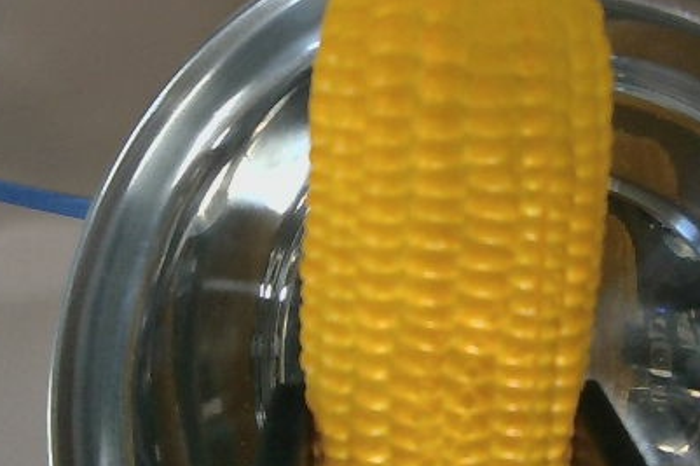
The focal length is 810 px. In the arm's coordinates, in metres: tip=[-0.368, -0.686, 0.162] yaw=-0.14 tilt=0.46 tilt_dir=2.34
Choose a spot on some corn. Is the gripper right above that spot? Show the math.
Corn: pixel (454, 243)
Where the gripper would land: (433, 428)
Gap right in the image: about 0.014 m
Gap up in the image: about 0.034 m
Image right, in the arm's axes = (cos(yaw), sin(yaw)) = (cos(-0.14), sin(-0.14)) = (0.990, -0.140)
Image up, in the arm's axes = (-sin(yaw), cos(yaw)) = (0.140, 0.990)
Move = gap right * image right + gap up * image up = 0.014 * (0.990, -0.140) + 0.034 * (0.140, 0.990) = (0.019, 0.032) m
New position = tip + move = (-0.368, -0.686) + (0.019, 0.032) = (-0.349, -0.654) m
Distance to move = sqrt(0.019^2 + 0.032^2) = 0.037 m
Lined up (within 0.02 m)? 0.037 >= 0.02, so no
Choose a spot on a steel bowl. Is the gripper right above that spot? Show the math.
Steel bowl: pixel (124, 295)
Where the gripper would land: (433, 428)
Gap right in the image: about -0.104 m
Gap up in the image: about 0.025 m
Image right, in the arm's axes = (cos(yaw), sin(yaw)) = (cos(-0.14), sin(-0.14)) = (0.990, -0.140)
Image up, in the arm's axes = (-sin(yaw), cos(yaw)) = (0.140, 0.990)
Move = gap right * image right + gap up * image up = -0.104 * (0.990, -0.140) + 0.025 * (0.140, 0.990) = (-0.099, 0.039) m
New position = tip + move = (-0.368, -0.686) + (-0.099, 0.039) = (-0.467, -0.647) m
Distance to move = sqrt((-0.099)^2 + 0.039^2) = 0.106 m
Lined up (within 0.02 m)? 0.106 >= 0.02, so no
